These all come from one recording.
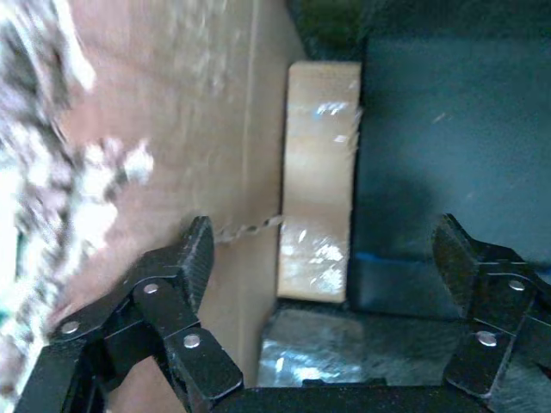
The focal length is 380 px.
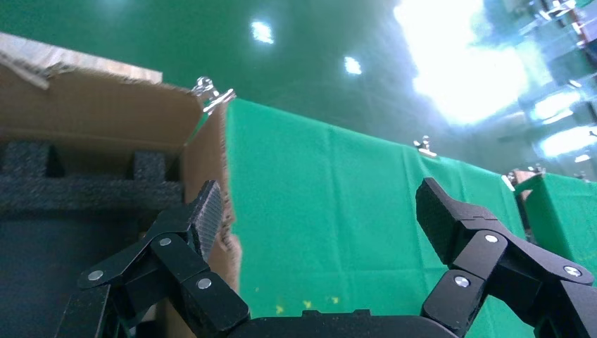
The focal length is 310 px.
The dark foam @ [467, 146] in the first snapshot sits 29.4 centimeters from the camera.
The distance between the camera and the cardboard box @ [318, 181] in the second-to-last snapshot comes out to 29.5 centimeters.
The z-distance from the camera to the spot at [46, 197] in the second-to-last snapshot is 11.1 centimeters.
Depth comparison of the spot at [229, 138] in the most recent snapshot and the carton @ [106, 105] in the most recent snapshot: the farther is the spot at [229, 138] in the most recent snapshot.
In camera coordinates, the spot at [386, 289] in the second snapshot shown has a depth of 68.7 centimeters.
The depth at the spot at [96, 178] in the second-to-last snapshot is 12.1 centimeters.
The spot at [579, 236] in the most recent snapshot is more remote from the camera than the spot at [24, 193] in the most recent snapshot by 114.8 centimeters.
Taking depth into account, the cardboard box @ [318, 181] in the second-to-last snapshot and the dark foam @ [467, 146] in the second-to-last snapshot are 12.5 centimeters apart.
